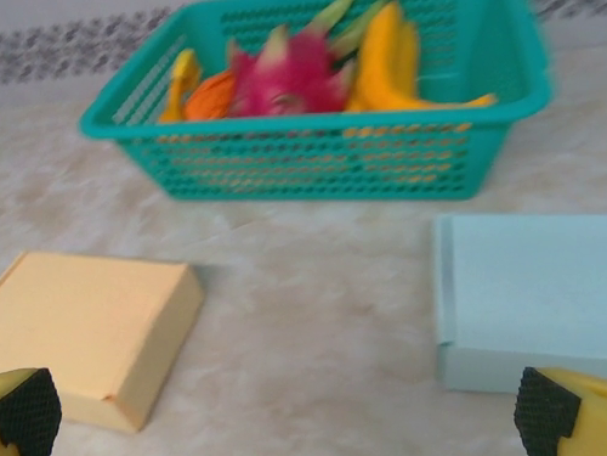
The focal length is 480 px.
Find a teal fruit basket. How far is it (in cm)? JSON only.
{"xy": [481, 39], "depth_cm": 46.0}
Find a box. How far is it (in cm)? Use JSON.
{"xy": [103, 321], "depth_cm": 30.8}
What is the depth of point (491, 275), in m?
0.278
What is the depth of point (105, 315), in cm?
31.2
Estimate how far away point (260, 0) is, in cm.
51.8
